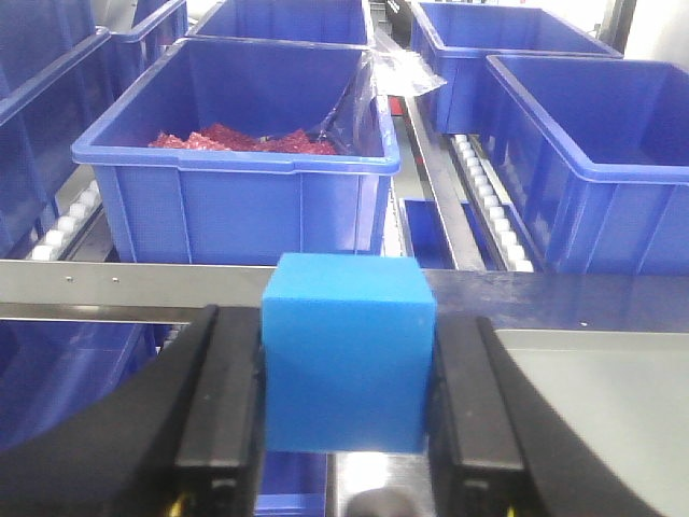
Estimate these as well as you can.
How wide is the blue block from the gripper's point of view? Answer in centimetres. Around 3.3 cm.
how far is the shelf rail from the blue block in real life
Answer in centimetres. Around 61.6 cm.
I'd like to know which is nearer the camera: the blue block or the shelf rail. The blue block.
